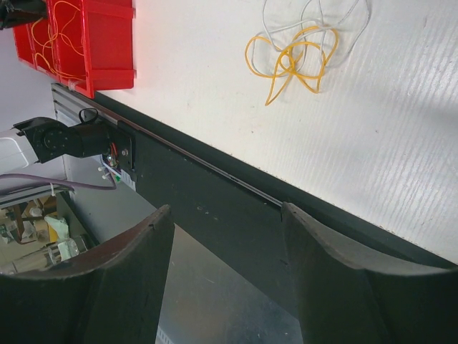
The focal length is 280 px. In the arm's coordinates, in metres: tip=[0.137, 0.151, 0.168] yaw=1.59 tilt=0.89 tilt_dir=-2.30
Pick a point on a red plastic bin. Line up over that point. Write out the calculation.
Red plastic bin: pixel (99, 32)
Spot straight below the gripper: (343, 153)
Gap right in the picture ≈ -0.341 m
Gap up in the picture ≈ 0.133 m
Picture right, in the arm's axes = (cos(yaw), sin(yaw)) = (cos(1.59), sin(1.59)) = (-0.019, 1.000)
Picture up, in the arm's axes = (-sin(yaw), cos(yaw)) = (-1.000, -0.019)
Move = gap right * picture right + gap up * picture up = -0.341 * (-0.019, 1.000) + 0.133 * (-1.000, -0.019) = (-0.127, -0.344) m
Target = tip + move = (0.137, 0.151) + (-0.127, -0.344) = (0.010, -0.193) m
Distance to move = sqrt((-0.127)^2 + (-0.344)^2) = 0.367 m
Lined up before the move (within 0.02 m)? 0.367 >= 0.02, so no
